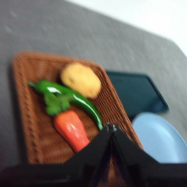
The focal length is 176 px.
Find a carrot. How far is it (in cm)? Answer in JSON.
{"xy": [71, 129], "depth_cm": 29.3}
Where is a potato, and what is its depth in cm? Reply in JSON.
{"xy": [81, 80], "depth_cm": 34.6}
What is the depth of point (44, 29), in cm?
49.7
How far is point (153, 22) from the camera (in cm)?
96.2
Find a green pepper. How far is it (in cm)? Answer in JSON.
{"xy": [79, 100], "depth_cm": 34.9}
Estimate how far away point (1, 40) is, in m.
0.39
